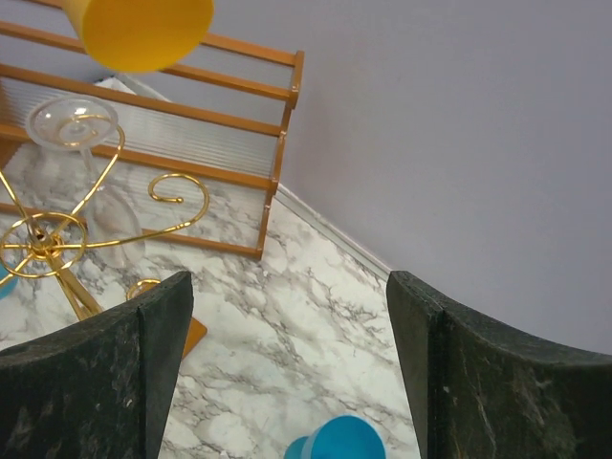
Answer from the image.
Verify: pixel (x=175, y=294) has smaller depth from the camera than pixel (x=234, y=93). yes
Quick sanity check: pixel (x=435, y=40) more than 72 cm out from the camera? no
Pixel (x=173, y=237) is how far from pixel (x=134, y=356)? A rough figure will do. That's roughly 58 cm.
